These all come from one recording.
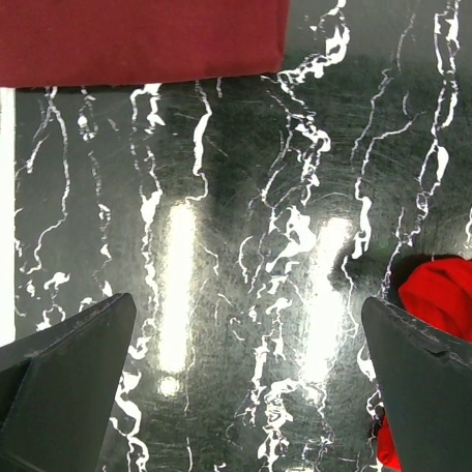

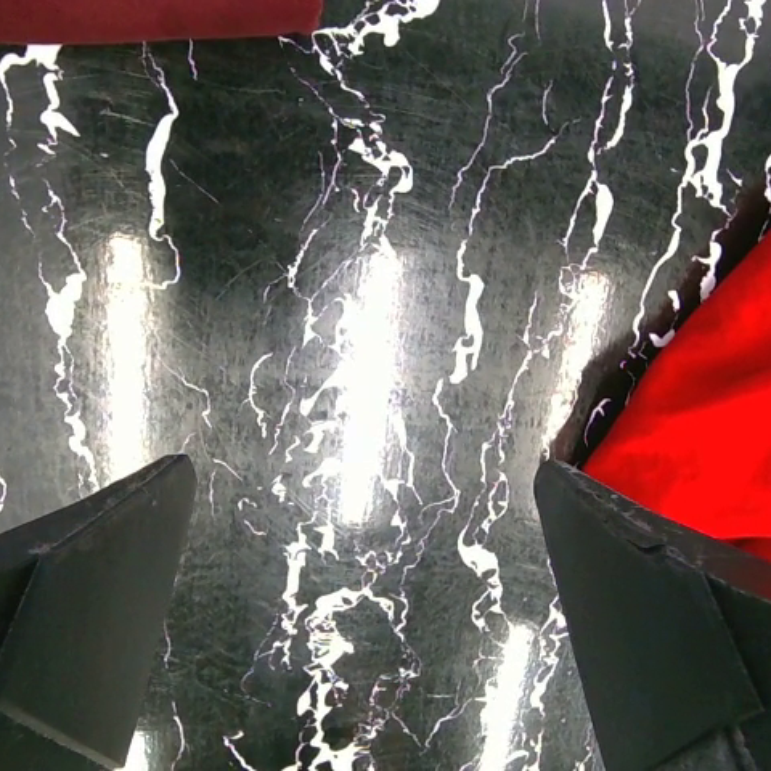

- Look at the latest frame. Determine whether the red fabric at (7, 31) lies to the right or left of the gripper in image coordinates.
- Left
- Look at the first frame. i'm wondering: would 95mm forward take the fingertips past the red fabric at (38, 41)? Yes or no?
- No
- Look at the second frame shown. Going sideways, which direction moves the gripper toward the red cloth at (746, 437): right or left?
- Right
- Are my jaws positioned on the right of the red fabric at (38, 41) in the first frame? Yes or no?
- Yes
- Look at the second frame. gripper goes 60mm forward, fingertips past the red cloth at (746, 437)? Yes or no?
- No
